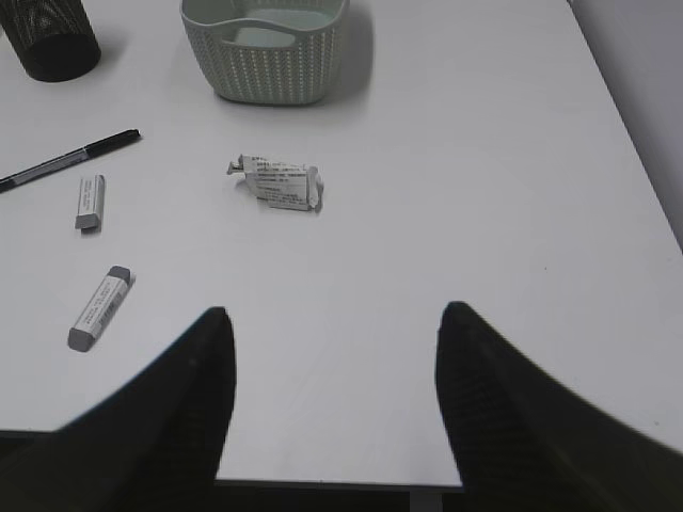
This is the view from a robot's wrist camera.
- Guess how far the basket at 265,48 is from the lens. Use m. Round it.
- 0.46 meters from the camera.
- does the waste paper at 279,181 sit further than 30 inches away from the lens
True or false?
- False
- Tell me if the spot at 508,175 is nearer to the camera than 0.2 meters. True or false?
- False
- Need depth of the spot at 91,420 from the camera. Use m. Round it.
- I'd say 0.08 meters.
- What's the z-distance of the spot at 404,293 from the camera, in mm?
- That's 398 millimeters.
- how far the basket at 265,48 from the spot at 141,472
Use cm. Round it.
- roughly 45 centimeters
